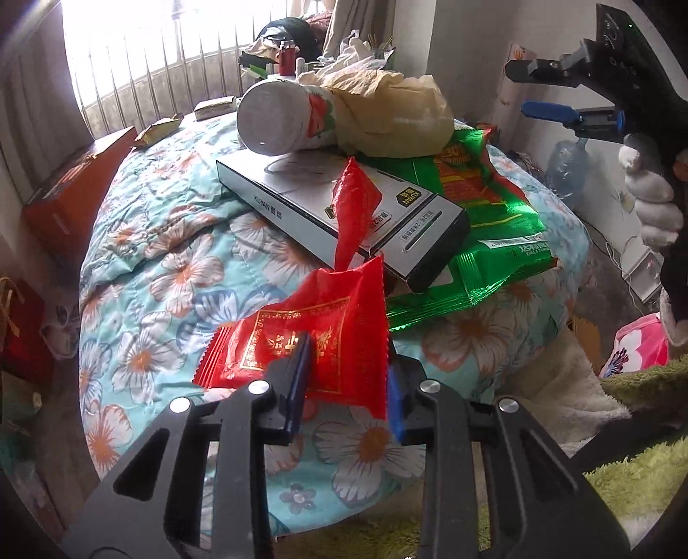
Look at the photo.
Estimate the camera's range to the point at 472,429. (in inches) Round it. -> 2
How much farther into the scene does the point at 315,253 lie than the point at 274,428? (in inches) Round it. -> 5
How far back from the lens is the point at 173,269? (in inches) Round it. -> 7
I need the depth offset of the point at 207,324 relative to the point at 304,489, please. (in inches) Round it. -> 2
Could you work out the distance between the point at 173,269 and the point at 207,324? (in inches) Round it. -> 3
